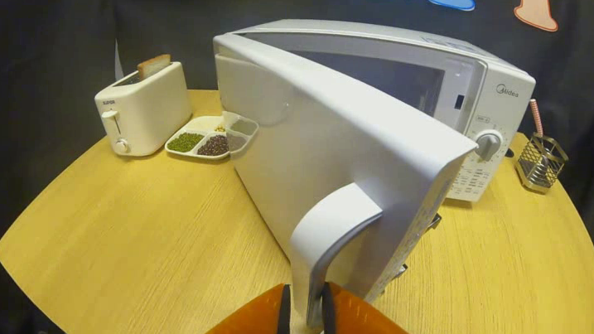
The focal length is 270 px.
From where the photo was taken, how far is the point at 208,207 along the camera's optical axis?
38.6 centimetres

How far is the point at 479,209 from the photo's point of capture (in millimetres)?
365

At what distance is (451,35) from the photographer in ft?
1.87

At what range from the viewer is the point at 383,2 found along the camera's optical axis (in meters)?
0.57

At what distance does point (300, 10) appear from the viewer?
2.120 feet

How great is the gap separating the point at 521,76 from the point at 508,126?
0.261ft

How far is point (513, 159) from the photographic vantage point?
0.48 metres

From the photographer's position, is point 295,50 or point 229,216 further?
point 229,216

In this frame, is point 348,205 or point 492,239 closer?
point 348,205

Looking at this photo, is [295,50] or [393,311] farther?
[295,50]

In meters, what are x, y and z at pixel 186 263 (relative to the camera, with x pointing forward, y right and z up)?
(0.304, -0.141, -0.139)

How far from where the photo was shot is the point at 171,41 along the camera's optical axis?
30.38 inches

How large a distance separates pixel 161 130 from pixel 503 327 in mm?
712

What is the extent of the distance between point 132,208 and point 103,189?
0.11 metres

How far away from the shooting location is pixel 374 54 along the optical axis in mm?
291

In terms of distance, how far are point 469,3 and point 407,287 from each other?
30.96 inches

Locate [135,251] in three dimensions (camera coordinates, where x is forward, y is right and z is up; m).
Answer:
(0.317, -0.230, -0.132)

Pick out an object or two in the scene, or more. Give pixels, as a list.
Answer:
- half-open microwave (399,79)
